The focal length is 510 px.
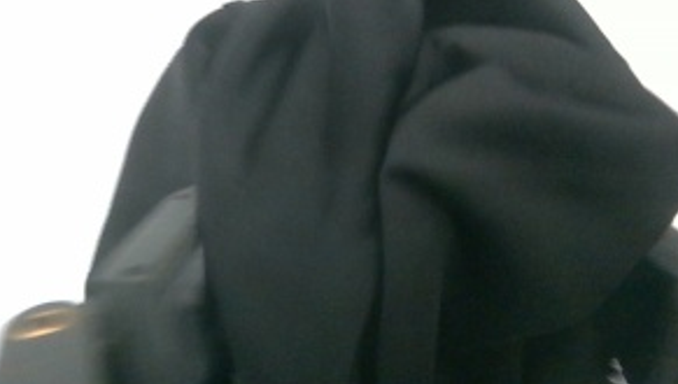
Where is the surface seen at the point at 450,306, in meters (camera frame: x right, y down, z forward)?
(0.018, 0.018, 0.080)

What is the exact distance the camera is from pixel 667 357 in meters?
0.07

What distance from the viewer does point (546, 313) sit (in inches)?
3.13

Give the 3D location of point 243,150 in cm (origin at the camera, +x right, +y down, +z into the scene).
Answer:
(-1.7, -0.7, 8.8)

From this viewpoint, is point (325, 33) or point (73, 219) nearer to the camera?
point (325, 33)

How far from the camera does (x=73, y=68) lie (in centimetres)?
17.9

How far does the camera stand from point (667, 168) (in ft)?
0.26

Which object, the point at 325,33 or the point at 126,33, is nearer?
the point at 325,33

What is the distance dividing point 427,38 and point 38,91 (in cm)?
14.2

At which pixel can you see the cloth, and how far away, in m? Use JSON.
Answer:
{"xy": [411, 205], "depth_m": 0.079}

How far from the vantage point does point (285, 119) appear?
0.290ft

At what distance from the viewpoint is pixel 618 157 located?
0.08 metres

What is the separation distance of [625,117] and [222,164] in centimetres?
6.7

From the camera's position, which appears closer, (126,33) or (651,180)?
(651,180)

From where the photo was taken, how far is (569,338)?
0.267 feet

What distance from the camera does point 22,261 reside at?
14.5 cm

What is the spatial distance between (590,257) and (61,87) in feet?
0.56

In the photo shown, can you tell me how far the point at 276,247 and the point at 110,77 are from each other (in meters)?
0.13
